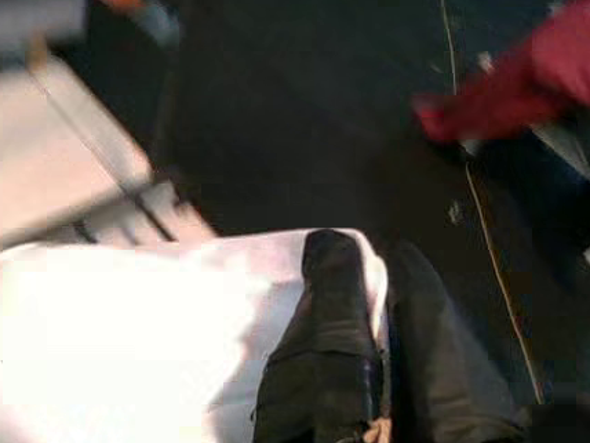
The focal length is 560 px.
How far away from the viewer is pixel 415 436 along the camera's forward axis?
0.205ft

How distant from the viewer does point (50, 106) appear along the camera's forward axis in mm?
1134

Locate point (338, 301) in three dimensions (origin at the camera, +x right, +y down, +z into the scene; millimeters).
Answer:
(6, 11, 75)

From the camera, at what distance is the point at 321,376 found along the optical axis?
0.209 ft

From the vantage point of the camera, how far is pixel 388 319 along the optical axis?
7.9 centimetres

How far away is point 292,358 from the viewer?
0.220ft

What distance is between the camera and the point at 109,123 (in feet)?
3.811

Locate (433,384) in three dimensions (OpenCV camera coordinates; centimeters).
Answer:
(1.6, 1.9, 6.5)

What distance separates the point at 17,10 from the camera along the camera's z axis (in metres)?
0.951

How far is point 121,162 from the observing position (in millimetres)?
1116

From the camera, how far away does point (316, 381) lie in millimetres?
63

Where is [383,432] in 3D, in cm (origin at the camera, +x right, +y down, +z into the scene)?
(1.0, 2.3, 6.1)
